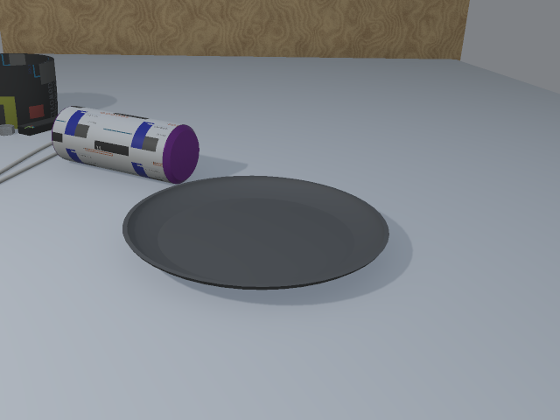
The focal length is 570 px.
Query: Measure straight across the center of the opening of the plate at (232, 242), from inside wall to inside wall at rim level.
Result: 180 millimeters
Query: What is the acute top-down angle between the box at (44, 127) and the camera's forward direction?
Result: 26 degrees
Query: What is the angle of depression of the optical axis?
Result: 23 degrees
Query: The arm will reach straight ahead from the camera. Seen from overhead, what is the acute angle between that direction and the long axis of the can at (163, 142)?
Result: 65 degrees
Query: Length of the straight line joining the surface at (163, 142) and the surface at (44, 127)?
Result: 238 millimeters
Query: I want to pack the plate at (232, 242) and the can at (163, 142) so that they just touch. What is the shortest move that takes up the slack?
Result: 25 millimeters
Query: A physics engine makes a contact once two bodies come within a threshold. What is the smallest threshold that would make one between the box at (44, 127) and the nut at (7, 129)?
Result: 5 millimeters
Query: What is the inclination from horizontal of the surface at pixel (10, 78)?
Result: 89 degrees
